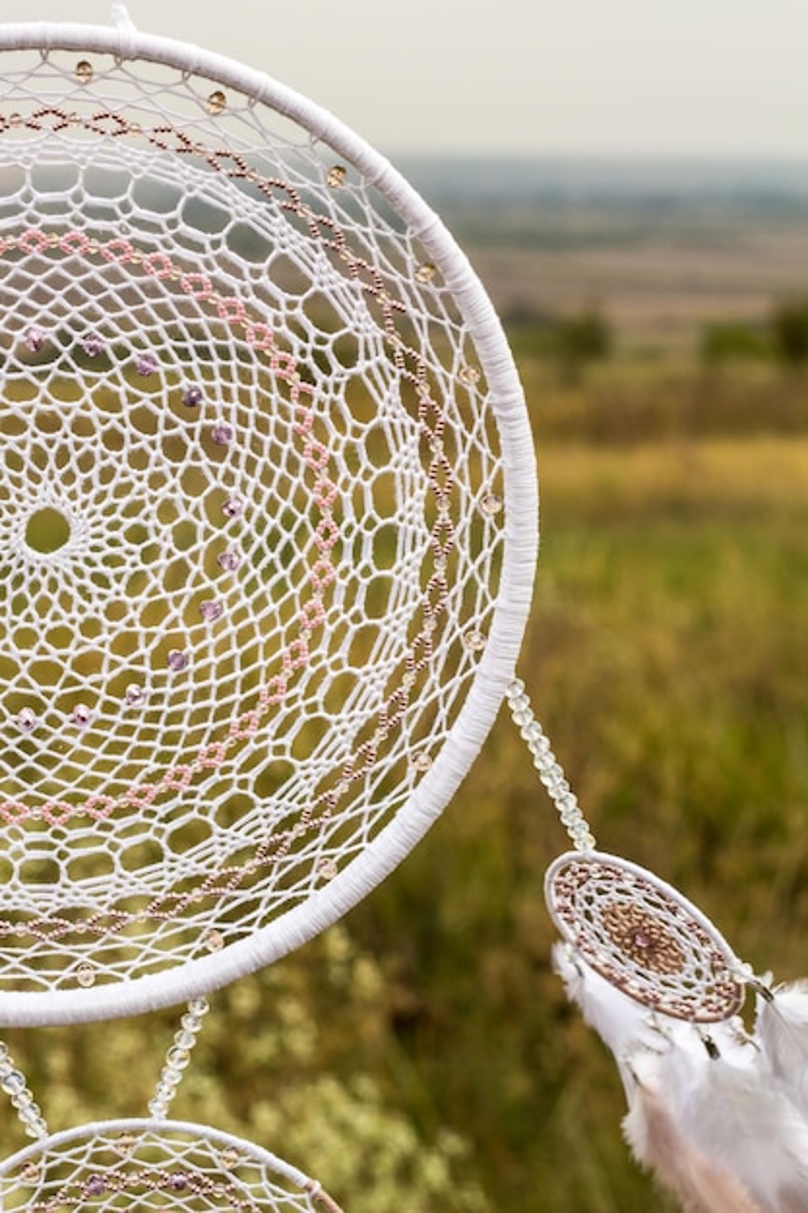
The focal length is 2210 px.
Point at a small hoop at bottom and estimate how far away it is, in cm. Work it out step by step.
Location: (644, 936)
Edges: (551, 867), (737, 1010)
Size in the image = √((737 − 551)² + (1010 − 867)²) = 235 px
Physical size ≈ 7.8 cm
Distance = focal length × physical size ÷ size in the image = 2210 × 7.8 ÷ 235 = 73.4 cm
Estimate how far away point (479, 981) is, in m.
1.098
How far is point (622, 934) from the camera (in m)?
0.743
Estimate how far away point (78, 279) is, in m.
0.717
